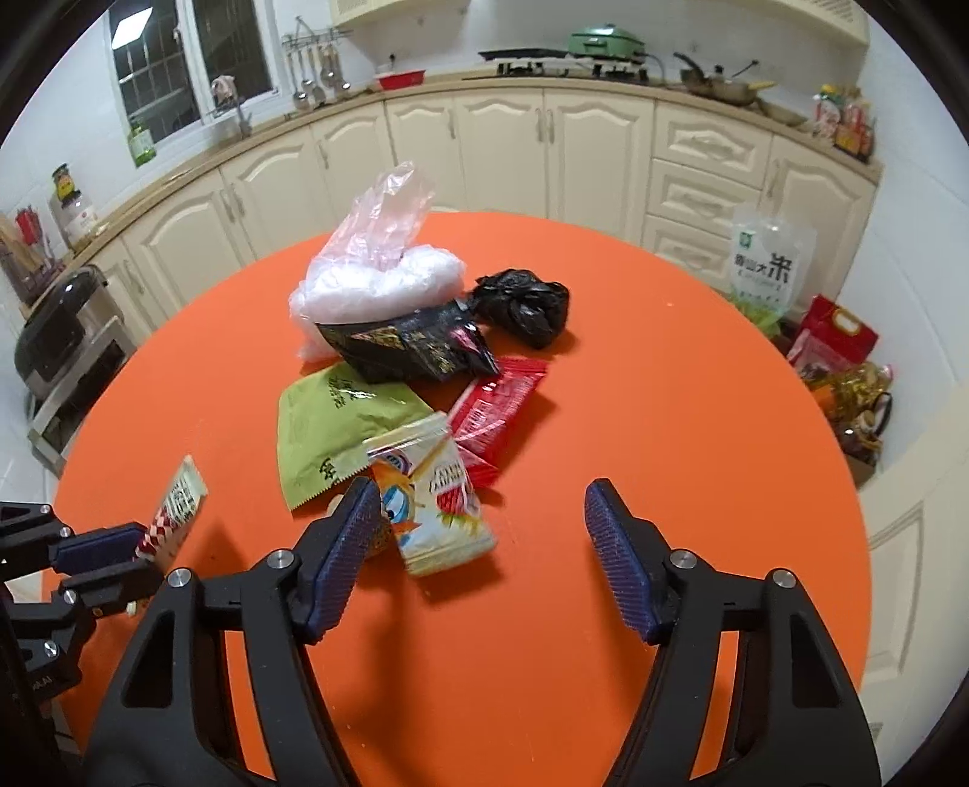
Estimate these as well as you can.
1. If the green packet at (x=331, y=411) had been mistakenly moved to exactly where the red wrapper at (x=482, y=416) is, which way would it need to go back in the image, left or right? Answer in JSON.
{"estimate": "left"}
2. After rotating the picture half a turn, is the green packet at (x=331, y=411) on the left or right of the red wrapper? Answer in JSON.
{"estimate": "right"}
